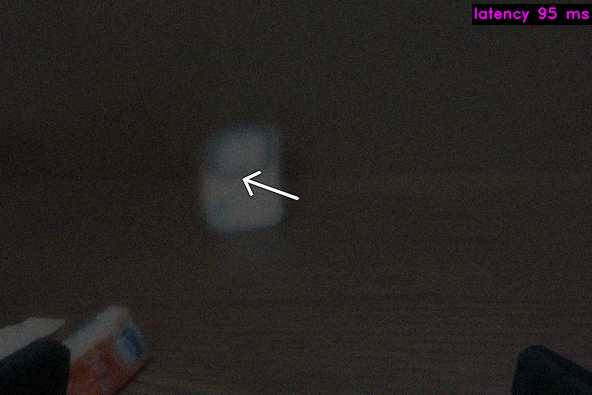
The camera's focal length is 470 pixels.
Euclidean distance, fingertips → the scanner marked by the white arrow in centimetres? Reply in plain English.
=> Distance from the fingertips to the scanner marked by the white arrow: 43.8 centimeters.
